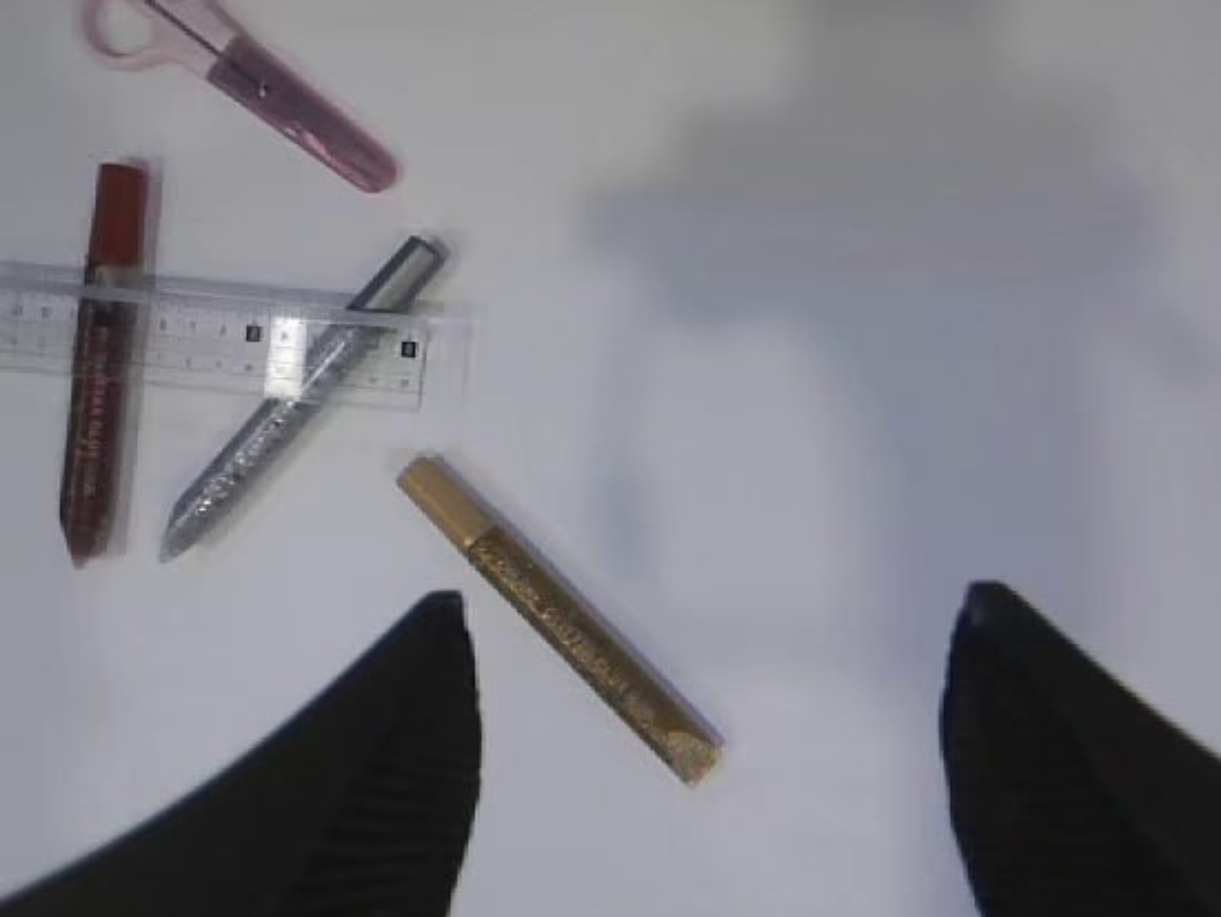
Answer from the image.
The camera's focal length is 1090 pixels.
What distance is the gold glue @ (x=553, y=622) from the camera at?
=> 33 centimeters
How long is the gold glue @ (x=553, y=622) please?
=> 13 centimeters
